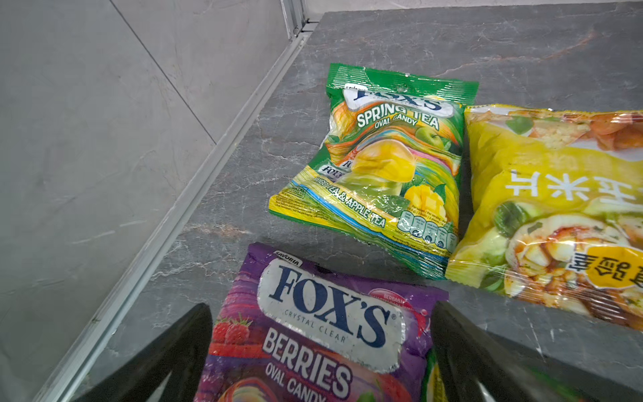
> Going 1.5 in along the direction the fingers point: short of the Spring Tea packet at pixel [382, 166] still? Reply YES or NO.
YES.
> how much sideways and how much vertical for the gripper to target the Spring Tea packet at pixel [382, 166]
Use a full sentence.
The lateral and vertical move bringing the gripper in line with the Spring Tea packet at pixel [382, 166] is 1.7 in to the right and 1.3 in up.
